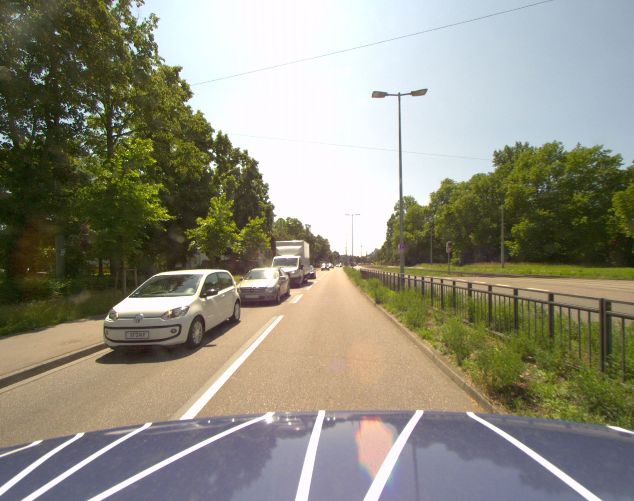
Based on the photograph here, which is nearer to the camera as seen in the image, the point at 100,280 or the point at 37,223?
the point at 37,223

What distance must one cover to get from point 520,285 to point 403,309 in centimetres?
1528

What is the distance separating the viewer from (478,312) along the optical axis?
5.65m

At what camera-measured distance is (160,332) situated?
4.85 metres

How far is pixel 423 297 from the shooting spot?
8.47 meters

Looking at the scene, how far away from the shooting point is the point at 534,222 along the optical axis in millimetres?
50220

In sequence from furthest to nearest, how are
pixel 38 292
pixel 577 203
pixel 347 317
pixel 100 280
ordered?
1. pixel 577 203
2. pixel 100 280
3. pixel 38 292
4. pixel 347 317

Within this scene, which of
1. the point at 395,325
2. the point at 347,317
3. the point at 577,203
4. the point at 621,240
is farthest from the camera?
the point at 621,240

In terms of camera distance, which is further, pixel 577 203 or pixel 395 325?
pixel 577 203

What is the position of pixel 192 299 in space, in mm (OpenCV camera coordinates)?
(-2386, 956, 5562)

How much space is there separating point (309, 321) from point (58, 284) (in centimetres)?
1191

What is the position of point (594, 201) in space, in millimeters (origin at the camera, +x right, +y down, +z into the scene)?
(44180, -7687, 45741)

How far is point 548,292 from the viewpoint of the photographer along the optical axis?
14502 millimetres

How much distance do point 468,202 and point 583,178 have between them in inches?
717

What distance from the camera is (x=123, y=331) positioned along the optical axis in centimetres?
491

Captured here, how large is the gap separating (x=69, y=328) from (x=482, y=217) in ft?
227

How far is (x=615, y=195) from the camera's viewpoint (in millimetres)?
45105

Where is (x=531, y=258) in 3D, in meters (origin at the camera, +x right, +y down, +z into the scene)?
(39.26, 1.50, 52.23)

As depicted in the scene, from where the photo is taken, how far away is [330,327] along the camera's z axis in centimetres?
741

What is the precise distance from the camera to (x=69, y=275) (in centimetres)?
1586

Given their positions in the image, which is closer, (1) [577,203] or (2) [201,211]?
(2) [201,211]

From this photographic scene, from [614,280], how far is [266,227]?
115ft

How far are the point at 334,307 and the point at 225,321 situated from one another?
4.74 meters
